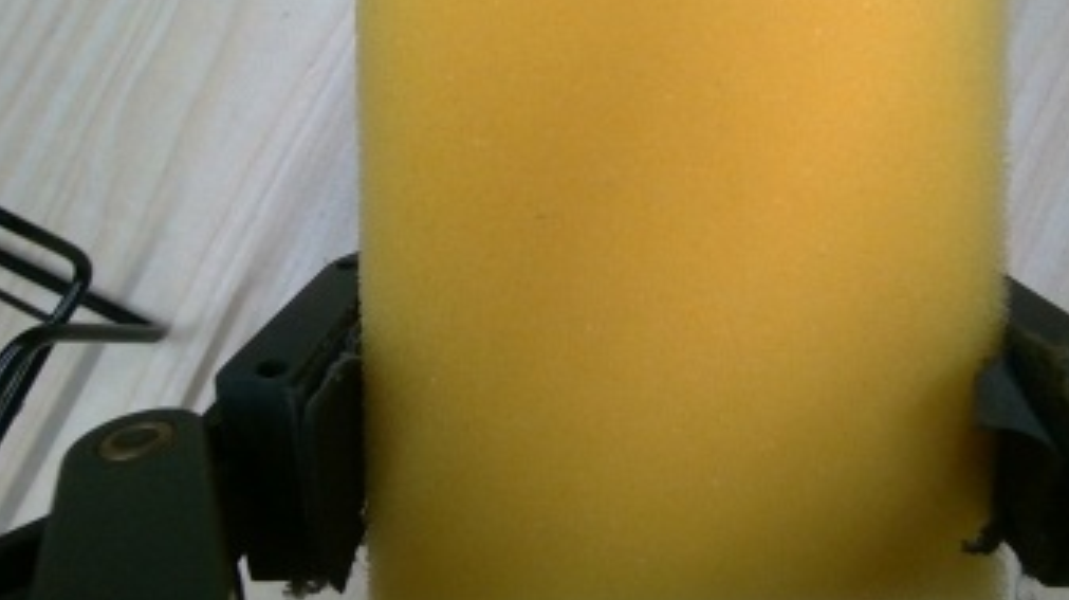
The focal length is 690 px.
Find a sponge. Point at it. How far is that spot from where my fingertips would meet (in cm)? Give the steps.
Where the fingertips would meet: pixel (659, 293), depth ≈ 11.2 cm
Sponge: pixel (683, 55), depth ≈ 7.0 cm
Forward = object depth − fingertip depth = 7.0 − 11.2 = -4.2 cm
Right of the fingertips ≈ -0.2 cm
Down from the fingertips ≈ -2.7 cm
Total distance = √(forward² + right² + down²) = √((-4.2)² + (-0.2)² + (-2.7)²) = 5.0 cm
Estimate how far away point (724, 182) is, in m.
0.071
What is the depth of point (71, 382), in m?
0.171
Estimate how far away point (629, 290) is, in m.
0.071
